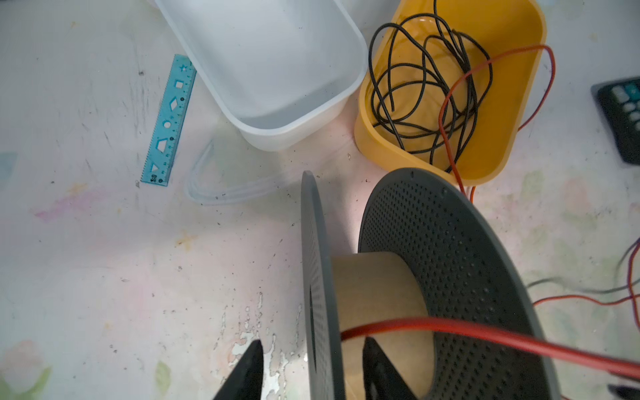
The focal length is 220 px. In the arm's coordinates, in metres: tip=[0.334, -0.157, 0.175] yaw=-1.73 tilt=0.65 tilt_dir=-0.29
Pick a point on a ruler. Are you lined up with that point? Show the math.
Ruler: at (174, 103)
Going straight down, the gripper lands at: (295, 293)
Error right in the image: about -0.151 m
Error up in the image: about 0.215 m
Image right, in the arm's axes = (cos(yaw), sin(yaw)) = (cos(-1.73), sin(-1.73)) = (-0.159, -0.987)
Image up, in the arm's axes = (-sin(yaw), cos(yaw)) = (0.987, -0.159)
Move = error right * image right + error up * image up = -0.151 * (-0.159, -0.987) + 0.215 * (0.987, -0.159) = (0.236, 0.115) m
Target = tip + move = (0.334, -0.157) + (0.236, 0.115) = (0.570, -0.042) m
Distance to move = sqrt(0.236^2 + 0.115^2) = 0.263 m
Lined up (within 0.02 m)? 0.263 >= 0.02, so no
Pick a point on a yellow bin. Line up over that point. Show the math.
Yellow bin: at (505, 25)
Going straight down, the gripper lands at: (295, 293)
Error right in the image: about 0.262 m
Error up in the image: about 0.306 m
Image right, in the arm's axes = (cos(yaw), sin(yaw)) = (cos(-1.73), sin(-1.73)) = (-0.159, -0.987)
Image up, in the arm's axes = (-sin(yaw), cos(yaw)) = (0.987, -0.159)
Move = error right * image right + error up * image up = 0.262 * (-0.159, -0.987) + 0.306 * (0.987, -0.159) = (0.260, -0.307) m
Target = tip + move = (0.334, -0.157) + (0.260, -0.307) = (0.594, -0.464) m
Distance to move = sqrt(0.260^2 + (-0.307)^2) = 0.402 m
Lined up before the move (within 0.02 m)? 0.402 >= 0.02, so no
